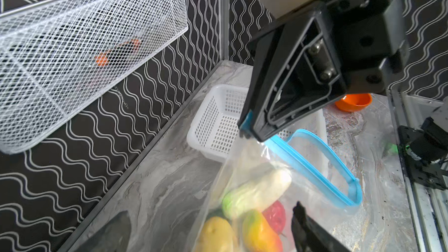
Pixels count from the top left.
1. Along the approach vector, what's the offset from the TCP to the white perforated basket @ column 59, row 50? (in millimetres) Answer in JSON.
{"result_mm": 166}
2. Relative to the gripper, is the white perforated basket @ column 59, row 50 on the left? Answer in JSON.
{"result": true}
